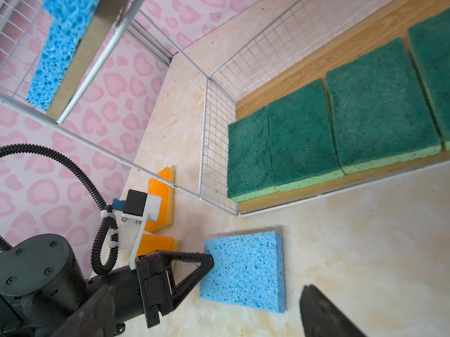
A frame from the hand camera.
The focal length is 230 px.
To bring the green sponge seen at (383,123) to the orange sponge seen at (152,242), is the motion to the right or to the left in the image?

left

To reach the green sponge seen at (383,123), which is stationary, would the orange sponge seen at (152,242) move closer to the camera or farther from the camera?

closer

Vertically in the frame, which direction is the green sponge seen at (383,123) from the orange sponge seen at (152,242): down or up?

up

